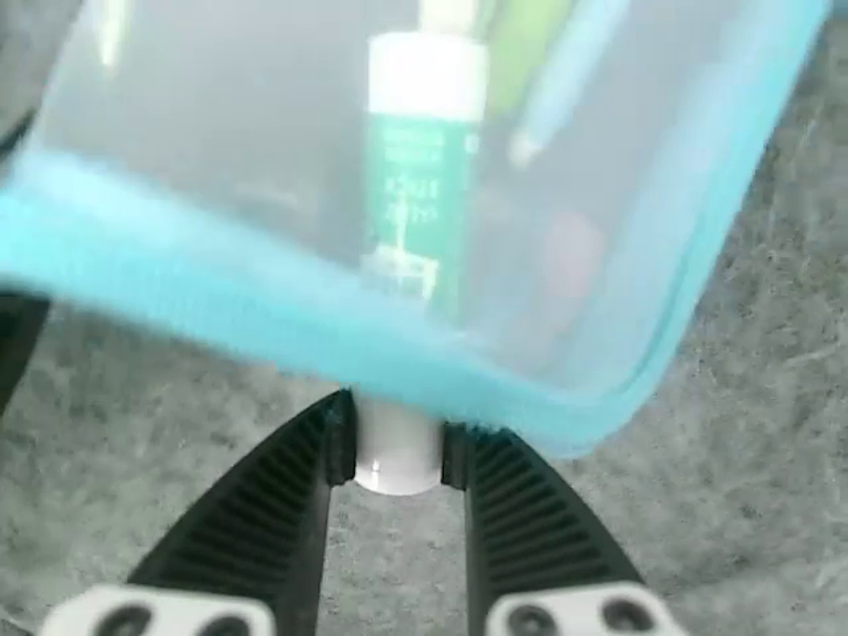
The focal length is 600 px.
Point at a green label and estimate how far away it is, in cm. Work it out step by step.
Position in the image: (419, 158)
Edges: (407, 294), (424, 120)
Apparent size = sqrt((424 - 407)^2 + (294 - 120)^2) = 175 px
Physical size: about 3.1 cm
Depth = focal length * physical size / apparent size = 600 * 3.1 / 175 = 10.6 cm
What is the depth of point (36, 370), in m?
0.201
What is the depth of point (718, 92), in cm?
17.4
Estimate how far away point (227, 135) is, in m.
0.176
